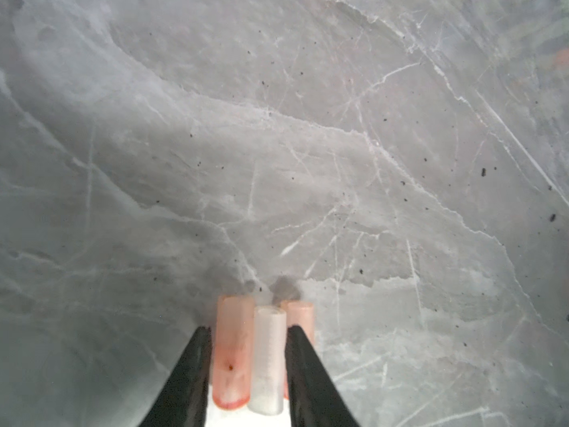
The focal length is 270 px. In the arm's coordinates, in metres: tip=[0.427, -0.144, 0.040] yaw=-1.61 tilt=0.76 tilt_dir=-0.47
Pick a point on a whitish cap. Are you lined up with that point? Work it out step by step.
Whitish cap: pixel (268, 358)
Spot straight below the gripper: (236, 335)
Error right in the picture ~ 0.014 m
Error up in the picture ~ -0.009 m
Picture right, in the arm's axes = (cos(yaw), sin(yaw)) = (cos(-1.61), sin(-1.61)) = (-0.039, -0.999)
Picture up, in the arm's axes = (-sin(yaw), cos(yaw)) = (0.999, -0.039)
Move = error right * picture right + error up * picture up = 0.014 * (-0.039, -0.999) + (-0.009) * (0.999, -0.039) = (-0.010, -0.014) m
New position = tip + move = (0.427, -0.144) + (-0.010, -0.014) = (0.417, -0.158) m
Distance to move = sqrt((-0.010)**2 + (-0.014)**2) = 0.017 m
Lined up (within 0.02 m)? 0.017 < 0.02, so yes
